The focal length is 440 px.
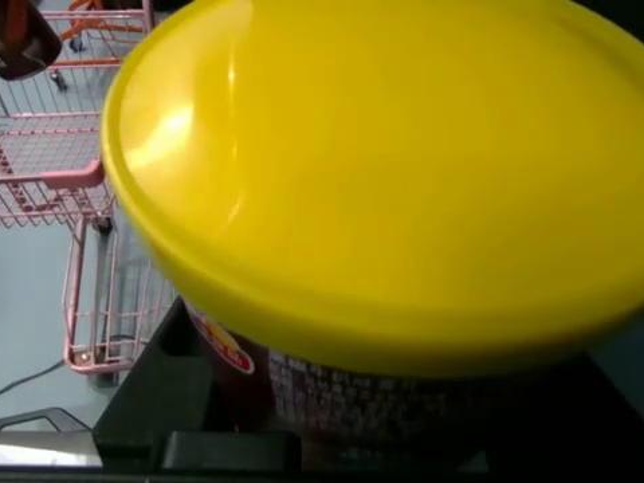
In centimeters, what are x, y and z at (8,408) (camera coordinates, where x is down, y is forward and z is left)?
(41.9, 108.2, 78.4)

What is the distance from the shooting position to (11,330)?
1207mm

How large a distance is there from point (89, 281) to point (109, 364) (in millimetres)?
299

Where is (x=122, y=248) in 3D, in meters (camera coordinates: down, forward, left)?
(0.024, 1.387, 0.633)

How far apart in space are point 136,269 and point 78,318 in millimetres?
213

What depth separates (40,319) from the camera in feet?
4.004

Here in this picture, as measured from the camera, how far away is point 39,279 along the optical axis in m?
1.305

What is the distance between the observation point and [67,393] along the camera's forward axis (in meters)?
1.097

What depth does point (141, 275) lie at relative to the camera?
1331 millimetres

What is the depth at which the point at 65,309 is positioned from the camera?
1.218 metres

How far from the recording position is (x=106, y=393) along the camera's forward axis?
1096 millimetres

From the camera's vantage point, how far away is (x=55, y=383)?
1.115 metres

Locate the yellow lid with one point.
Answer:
(423, 175)

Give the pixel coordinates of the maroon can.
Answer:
(423,401)

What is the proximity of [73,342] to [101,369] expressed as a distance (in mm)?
129
